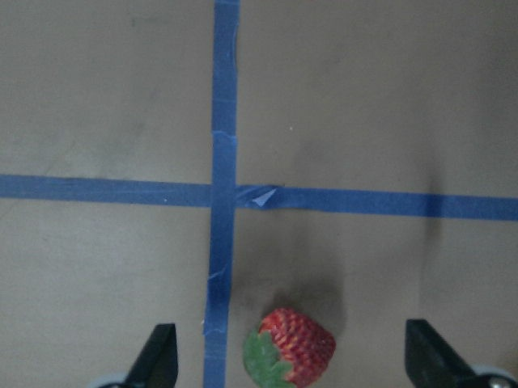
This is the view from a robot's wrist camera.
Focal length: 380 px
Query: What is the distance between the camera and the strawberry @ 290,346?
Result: 14.7 cm or so.
